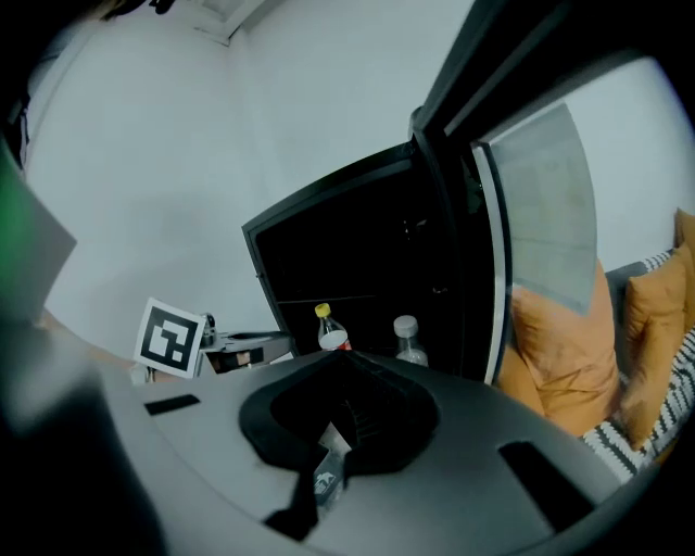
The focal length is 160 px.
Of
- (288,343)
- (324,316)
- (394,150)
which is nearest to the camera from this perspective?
(394,150)

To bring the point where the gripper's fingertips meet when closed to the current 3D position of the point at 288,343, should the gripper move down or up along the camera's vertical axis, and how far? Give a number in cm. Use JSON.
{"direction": "down", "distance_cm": 4.5}

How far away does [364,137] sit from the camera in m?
0.447

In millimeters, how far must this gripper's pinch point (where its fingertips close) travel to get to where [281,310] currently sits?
255

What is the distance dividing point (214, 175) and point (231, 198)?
0.422ft

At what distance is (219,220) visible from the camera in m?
0.542

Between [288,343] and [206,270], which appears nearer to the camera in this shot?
[288,343]

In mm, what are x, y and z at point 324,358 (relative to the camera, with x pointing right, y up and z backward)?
(-15, -51, -91)

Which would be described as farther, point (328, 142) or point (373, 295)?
point (328, 142)

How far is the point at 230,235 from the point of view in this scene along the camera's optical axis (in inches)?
22.83

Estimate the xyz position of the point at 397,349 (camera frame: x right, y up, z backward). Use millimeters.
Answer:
(91, -139, -283)

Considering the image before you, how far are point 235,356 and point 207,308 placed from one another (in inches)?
19.26

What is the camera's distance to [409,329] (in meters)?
0.249

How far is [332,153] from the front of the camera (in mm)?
504

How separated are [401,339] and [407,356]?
0.037m

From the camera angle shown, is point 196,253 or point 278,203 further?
point 196,253

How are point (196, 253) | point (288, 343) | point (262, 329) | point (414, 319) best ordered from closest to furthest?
1. point (288, 343)
2. point (414, 319)
3. point (196, 253)
4. point (262, 329)

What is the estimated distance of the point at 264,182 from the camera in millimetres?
625

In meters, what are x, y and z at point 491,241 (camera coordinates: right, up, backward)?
(0.107, 0.024, -0.099)

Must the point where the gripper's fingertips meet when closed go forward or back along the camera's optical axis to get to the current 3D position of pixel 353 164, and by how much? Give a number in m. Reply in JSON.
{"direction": "forward", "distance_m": 0.076}

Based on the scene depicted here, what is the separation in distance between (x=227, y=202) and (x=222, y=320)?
484 mm

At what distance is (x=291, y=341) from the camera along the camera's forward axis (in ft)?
0.718

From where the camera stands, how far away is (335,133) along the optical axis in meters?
0.474

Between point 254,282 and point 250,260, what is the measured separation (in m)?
0.100

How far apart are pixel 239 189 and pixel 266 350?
763 mm

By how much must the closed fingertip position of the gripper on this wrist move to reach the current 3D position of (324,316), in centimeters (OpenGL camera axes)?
(-4.1, -3.0, -20.4)

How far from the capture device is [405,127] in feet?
1.287
